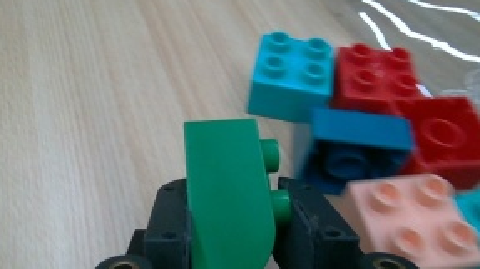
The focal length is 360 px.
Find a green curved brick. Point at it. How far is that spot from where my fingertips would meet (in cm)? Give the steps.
Where the fingertips would meet: pixel (233, 210), depth: about 11.2 cm
Green curved brick: pixel (236, 208), depth: about 8.7 cm
Forward = object depth - fingertip depth = 8.7 - 11.2 = -2.5 cm
Right of the fingertips: about -0.1 cm
Down from the fingertips: about -0.2 cm
Total distance = sqrt(forward^2 + right^2 + down^2) = sqrt((-2.5)^2 + (-0.1)^2 + (-0.2)^2) = 2.5 cm
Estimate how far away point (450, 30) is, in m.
0.194
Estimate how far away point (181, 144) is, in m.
0.150
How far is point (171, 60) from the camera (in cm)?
17.7
